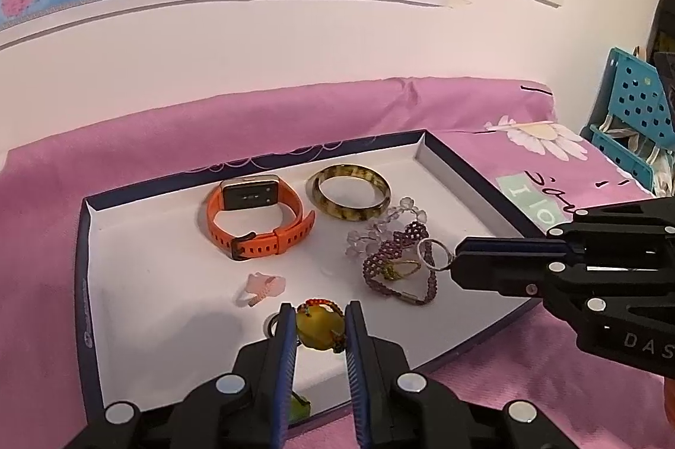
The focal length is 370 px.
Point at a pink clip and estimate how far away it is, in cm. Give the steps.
Location: (263, 288)
Edge pixels: (245, 291), (285, 282)
Apparent size = sqrt((285 - 245)^2 + (291 - 282)^2) = 41 px
Physical size: about 2.5 cm
Distance from the camera = focal length * physical size / apparent size = 370 * 2.5 / 41 = 22.6 cm
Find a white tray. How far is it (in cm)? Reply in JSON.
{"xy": [149, 290], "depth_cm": 20.4}
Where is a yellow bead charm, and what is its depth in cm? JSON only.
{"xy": [318, 327], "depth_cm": 11.9}
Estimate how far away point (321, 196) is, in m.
0.271
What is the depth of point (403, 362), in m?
0.089
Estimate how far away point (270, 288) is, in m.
0.213
